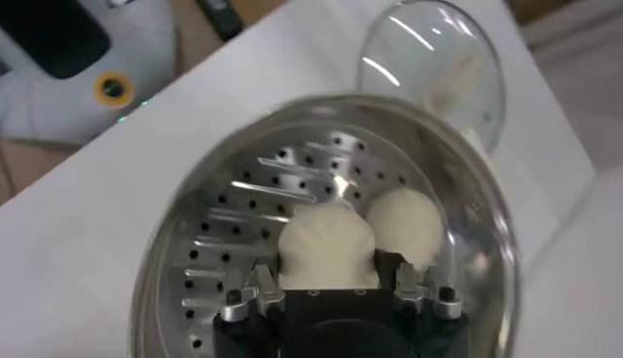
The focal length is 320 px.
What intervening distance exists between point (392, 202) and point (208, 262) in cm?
16.9

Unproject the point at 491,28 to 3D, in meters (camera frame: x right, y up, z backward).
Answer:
(0.315, 0.263, -0.565)

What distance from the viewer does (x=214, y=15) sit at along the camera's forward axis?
1.123 metres

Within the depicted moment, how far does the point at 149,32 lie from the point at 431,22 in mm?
721

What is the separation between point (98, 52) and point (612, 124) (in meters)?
1.248

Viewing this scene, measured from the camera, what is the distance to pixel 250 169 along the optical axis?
0.271 meters

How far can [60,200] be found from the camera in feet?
1.146

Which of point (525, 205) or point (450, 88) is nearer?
point (450, 88)

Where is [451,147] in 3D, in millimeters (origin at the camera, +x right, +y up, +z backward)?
(113, 25, -259)

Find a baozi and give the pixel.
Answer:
[329,246]

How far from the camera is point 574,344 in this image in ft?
1.469

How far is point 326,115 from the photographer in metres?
0.280

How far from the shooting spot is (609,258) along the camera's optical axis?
0.512m

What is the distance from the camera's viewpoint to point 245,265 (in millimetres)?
276

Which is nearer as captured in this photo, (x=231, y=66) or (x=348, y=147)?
(x=348, y=147)

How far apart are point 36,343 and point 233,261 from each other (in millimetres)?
253

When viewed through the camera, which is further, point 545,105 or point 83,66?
point 83,66

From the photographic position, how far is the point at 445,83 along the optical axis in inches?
20.63
